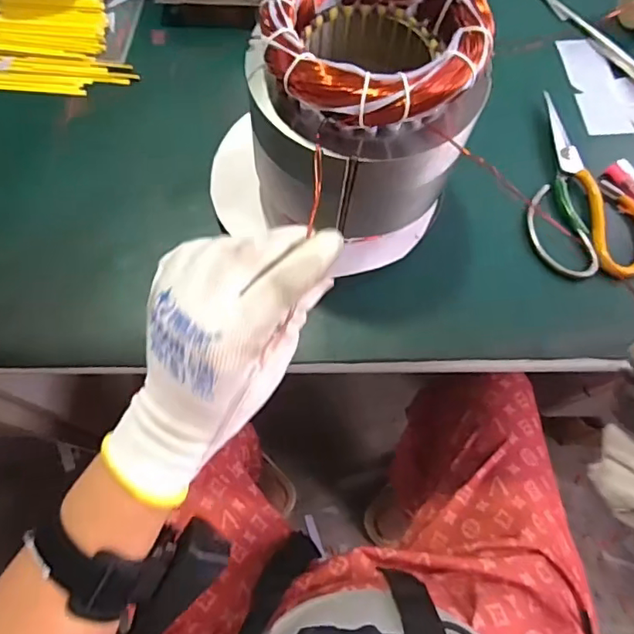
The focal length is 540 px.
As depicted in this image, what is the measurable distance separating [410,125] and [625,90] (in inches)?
13.20

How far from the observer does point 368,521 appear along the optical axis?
3.574ft

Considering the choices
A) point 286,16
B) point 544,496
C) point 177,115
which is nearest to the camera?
point 286,16

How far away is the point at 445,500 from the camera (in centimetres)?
65.2

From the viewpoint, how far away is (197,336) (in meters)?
0.249

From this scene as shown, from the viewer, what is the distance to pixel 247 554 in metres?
0.579

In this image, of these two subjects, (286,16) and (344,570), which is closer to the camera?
(286,16)

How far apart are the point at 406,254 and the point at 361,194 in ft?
0.264

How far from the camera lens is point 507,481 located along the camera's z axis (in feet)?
2.057

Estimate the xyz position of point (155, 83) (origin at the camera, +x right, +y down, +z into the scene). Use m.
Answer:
(-0.164, -0.237, 0.507)

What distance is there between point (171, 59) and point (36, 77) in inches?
5.34

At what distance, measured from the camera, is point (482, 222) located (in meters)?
0.469

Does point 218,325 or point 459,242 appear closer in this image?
point 218,325

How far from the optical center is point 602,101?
52.7 cm

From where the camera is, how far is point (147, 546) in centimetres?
30.8

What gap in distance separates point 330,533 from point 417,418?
0.413 meters

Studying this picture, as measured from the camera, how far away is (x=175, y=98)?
1.655ft

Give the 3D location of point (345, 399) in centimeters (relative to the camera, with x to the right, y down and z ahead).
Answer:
(5.3, 16.2, 113.1)

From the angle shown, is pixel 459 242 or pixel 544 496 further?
pixel 544 496

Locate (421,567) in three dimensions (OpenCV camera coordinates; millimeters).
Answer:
(98, 238, 558)

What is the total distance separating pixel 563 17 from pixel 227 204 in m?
0.422

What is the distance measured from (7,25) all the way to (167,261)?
424 mm

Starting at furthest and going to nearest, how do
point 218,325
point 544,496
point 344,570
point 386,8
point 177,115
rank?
point 544,496 > point 344,570 > point 177,115 > point 386,8 > point 218,325
